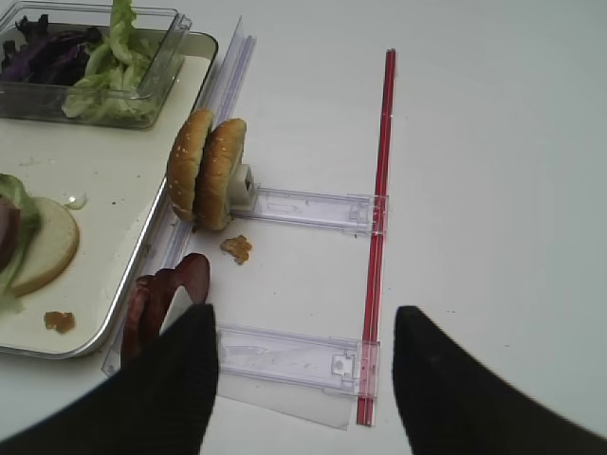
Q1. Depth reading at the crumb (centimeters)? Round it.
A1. 38 centimetres.

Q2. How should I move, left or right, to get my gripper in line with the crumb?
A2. Left.

